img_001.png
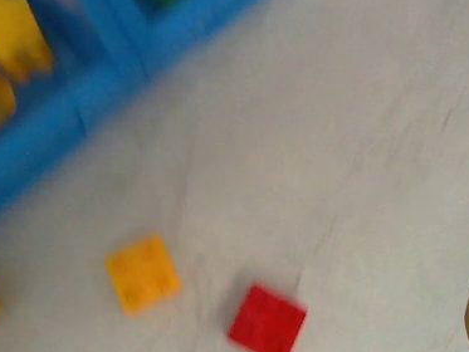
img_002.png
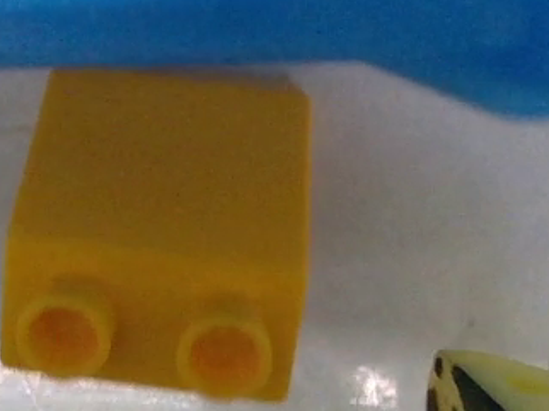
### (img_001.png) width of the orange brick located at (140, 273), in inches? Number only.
1.3

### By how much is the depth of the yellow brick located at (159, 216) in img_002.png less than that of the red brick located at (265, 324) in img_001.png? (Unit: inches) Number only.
6.9

